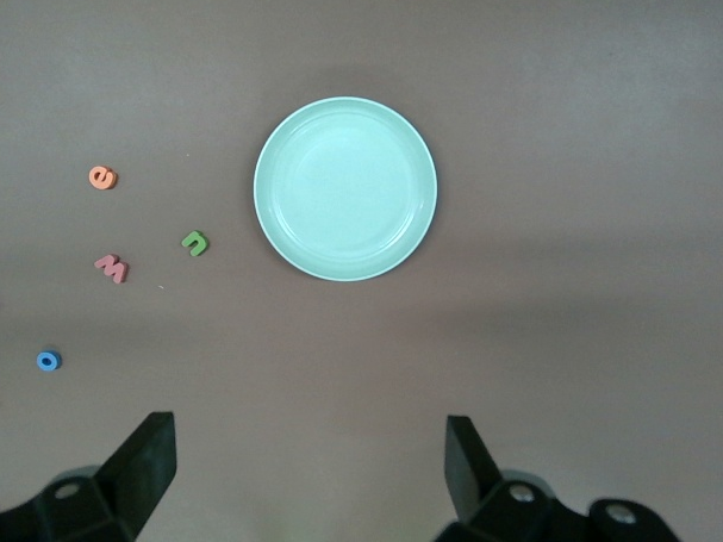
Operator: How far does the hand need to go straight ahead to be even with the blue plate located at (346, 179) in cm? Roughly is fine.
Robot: 37 centimetres
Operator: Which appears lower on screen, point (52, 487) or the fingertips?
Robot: point (52, 487)
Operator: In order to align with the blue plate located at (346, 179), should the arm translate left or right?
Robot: right
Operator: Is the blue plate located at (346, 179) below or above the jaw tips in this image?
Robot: above
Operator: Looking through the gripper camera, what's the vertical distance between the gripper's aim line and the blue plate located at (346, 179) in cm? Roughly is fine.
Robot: 11 centimetres up
